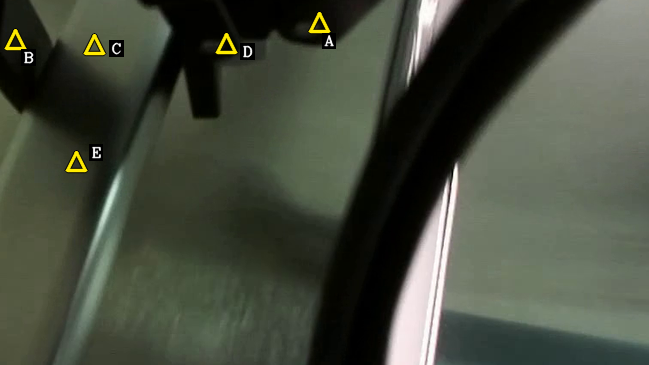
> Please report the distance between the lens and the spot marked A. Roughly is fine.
0.12 m
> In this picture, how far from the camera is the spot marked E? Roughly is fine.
0.13 m
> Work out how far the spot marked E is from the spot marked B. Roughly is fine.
0.03 m
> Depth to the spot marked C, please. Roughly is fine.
0.14 m
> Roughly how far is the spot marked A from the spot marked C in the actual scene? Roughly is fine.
0.06 m
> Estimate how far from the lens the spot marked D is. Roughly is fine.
0.12 m
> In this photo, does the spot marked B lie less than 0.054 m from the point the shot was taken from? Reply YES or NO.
NO
